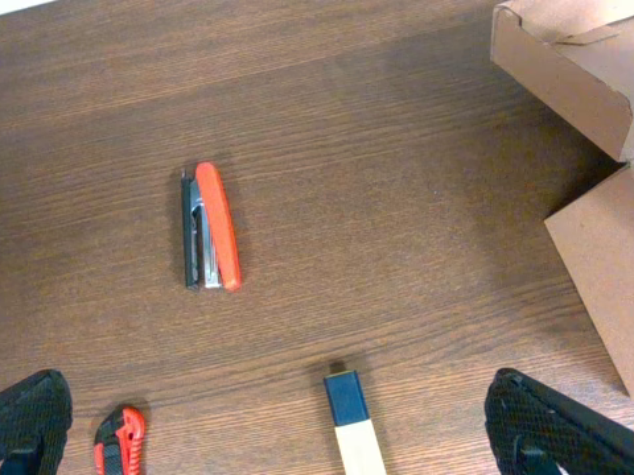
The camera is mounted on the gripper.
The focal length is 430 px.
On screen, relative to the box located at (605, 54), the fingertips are lower.
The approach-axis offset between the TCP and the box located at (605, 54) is 8.9 in.
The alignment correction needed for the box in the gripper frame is 8.1 in right and 2.3 in up.
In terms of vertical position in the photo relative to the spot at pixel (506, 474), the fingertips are further up.
